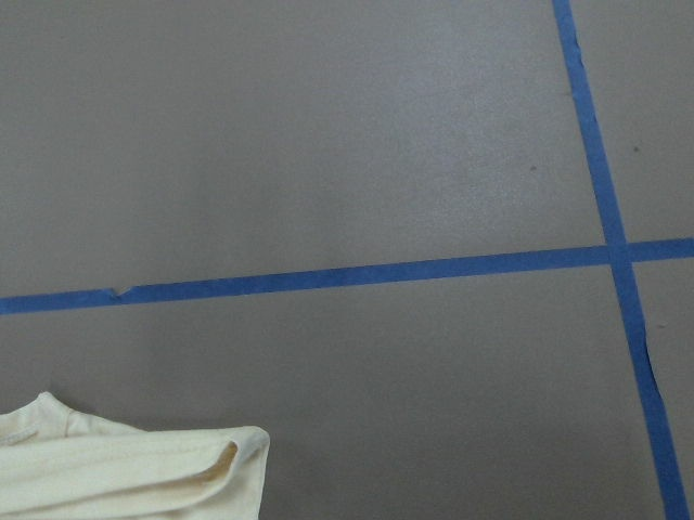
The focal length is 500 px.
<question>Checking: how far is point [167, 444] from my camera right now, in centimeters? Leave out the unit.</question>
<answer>24.9</answer>
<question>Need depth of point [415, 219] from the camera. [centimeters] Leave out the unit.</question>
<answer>27.1</answer>
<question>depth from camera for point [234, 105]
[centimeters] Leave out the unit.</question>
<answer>30.7</answer>
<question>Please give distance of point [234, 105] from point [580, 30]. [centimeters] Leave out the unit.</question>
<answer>21.1</answer>
